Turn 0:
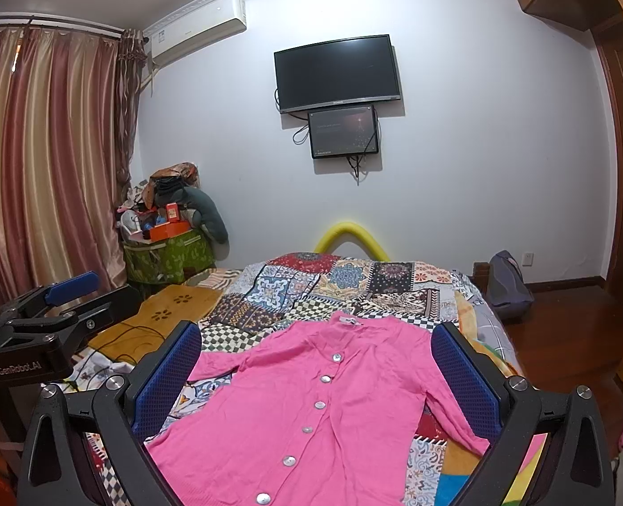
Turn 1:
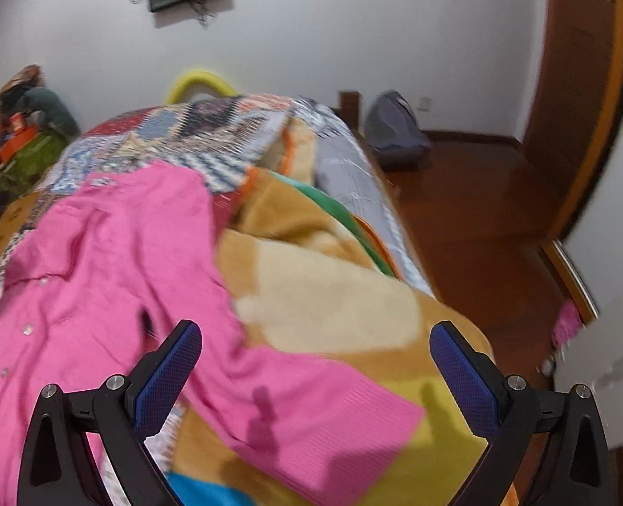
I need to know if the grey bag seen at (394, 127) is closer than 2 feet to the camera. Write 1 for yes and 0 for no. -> 0
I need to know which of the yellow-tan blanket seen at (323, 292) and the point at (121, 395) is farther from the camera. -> the yellow-tan blanket seen at (323, 292)
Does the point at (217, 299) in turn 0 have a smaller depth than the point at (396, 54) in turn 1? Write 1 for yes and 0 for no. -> 1
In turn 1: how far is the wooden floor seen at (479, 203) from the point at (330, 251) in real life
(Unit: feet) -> 4.0 feet
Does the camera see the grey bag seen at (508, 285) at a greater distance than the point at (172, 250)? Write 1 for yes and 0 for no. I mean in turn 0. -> 0
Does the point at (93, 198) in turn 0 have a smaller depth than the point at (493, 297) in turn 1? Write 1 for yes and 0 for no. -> 0
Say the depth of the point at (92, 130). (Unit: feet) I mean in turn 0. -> 4.6 feet
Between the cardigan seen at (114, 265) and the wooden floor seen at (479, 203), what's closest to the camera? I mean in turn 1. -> the cardigan
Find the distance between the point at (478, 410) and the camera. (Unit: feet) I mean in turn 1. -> 0.2 feet
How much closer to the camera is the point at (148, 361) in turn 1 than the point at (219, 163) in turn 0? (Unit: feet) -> 5.7 feet
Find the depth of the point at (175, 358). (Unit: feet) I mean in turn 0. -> 0.3 feet
